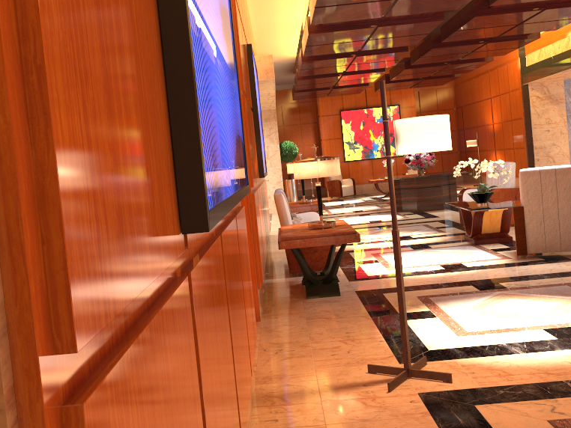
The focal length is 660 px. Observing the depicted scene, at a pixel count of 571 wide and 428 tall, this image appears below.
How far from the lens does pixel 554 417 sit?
3.07 m

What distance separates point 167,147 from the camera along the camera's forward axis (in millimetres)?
1278

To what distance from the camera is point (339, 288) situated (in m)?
6.50

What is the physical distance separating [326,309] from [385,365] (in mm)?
1657

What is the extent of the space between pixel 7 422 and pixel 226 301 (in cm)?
162

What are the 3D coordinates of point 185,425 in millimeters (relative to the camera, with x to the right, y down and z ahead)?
(-180, 380, 1198)

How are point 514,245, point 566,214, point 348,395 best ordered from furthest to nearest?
point 514,245 > point 566,214 > point 348,395

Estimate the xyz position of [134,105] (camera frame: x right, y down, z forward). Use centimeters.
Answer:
(-23, -17, 100)

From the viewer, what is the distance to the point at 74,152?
26.8 inches

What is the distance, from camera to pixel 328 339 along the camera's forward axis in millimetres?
4702

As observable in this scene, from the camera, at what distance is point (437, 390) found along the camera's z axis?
3.53 m

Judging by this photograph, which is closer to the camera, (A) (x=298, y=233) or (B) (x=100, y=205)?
(B) (x=100, y=205)

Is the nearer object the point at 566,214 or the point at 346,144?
the point at 566,214

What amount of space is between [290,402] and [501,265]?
4.09 meters

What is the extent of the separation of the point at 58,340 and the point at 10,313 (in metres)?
0.06

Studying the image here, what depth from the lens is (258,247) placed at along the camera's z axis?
546 centimetres

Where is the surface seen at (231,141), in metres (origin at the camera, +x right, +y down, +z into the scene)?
(-0.20, -0.26, 2.38)

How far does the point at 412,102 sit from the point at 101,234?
2225 cm

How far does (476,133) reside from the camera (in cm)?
2052

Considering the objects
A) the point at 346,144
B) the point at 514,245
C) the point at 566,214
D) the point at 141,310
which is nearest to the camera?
the point at 141,310

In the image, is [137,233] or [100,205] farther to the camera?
[137,233]

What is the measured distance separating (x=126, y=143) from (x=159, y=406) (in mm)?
393

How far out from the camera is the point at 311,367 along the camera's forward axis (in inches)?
162
